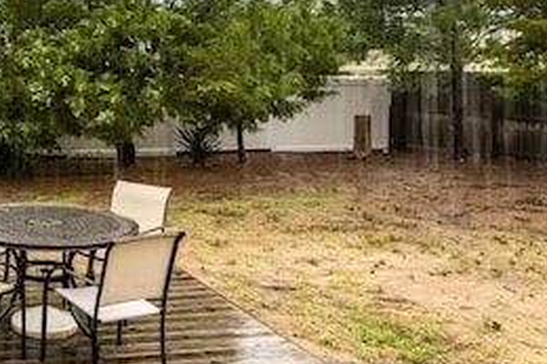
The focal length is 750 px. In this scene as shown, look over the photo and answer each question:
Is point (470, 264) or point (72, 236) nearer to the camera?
point (72, 236)

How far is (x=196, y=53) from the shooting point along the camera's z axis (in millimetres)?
10301

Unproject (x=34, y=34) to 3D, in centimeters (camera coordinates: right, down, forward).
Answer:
(-326, -203, 979)

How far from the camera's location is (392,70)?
600 inches

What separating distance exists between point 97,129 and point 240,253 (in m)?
3.77

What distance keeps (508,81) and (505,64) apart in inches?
10.5

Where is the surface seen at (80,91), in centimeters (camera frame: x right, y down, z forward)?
(-253, -119, 955)

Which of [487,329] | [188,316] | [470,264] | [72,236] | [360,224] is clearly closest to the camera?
[72,236]

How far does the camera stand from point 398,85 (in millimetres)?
15531

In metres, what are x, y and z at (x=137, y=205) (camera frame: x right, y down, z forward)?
(-0.92, 0.16, 5.02)

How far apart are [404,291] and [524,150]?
882cm

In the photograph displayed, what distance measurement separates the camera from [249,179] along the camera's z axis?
1187 cm

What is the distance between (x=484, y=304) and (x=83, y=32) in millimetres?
6531

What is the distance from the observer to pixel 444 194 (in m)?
11.1

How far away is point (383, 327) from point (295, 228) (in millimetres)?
3353

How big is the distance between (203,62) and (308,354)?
22.7ft

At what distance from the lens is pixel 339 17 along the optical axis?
14.3 metres

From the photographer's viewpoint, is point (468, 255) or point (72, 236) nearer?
point (72, 236)

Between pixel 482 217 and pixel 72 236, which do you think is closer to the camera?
pixel 72 236

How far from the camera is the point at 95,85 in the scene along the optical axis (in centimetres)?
975

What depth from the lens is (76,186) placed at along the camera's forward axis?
10.5 m

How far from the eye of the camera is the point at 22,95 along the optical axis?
9632 mm

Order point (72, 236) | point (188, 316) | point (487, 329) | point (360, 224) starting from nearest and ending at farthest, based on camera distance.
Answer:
point (72, 236) < point (188, 316) < point (487, 329) < point (360, 224)
